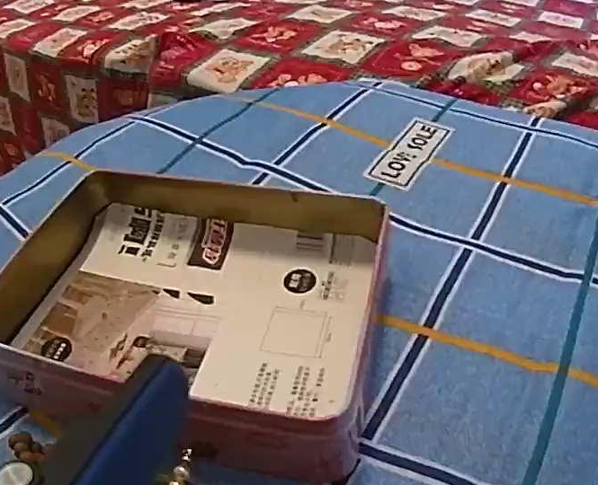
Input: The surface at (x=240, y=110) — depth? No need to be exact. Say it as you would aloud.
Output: Forty-seven centimetres
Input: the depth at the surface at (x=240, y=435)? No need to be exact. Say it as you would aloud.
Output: Twenty-one centimetres
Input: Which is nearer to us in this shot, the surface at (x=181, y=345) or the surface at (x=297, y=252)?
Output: The surface at (x=181, y=345)
